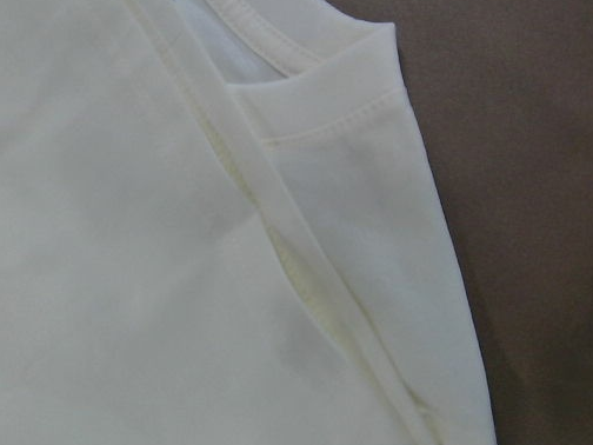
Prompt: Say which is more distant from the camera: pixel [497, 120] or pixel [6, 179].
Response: pixel [6, 179]

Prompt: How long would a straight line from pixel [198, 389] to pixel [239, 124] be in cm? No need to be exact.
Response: 9

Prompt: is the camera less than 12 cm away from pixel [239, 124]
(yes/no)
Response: no

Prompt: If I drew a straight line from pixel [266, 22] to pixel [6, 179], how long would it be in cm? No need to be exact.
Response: 12

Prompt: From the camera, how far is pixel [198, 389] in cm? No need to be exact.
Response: 19

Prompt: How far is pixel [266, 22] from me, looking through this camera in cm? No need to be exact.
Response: 19

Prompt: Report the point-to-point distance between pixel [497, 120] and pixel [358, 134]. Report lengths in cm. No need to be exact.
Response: 4

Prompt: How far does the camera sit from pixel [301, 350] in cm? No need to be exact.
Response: 18

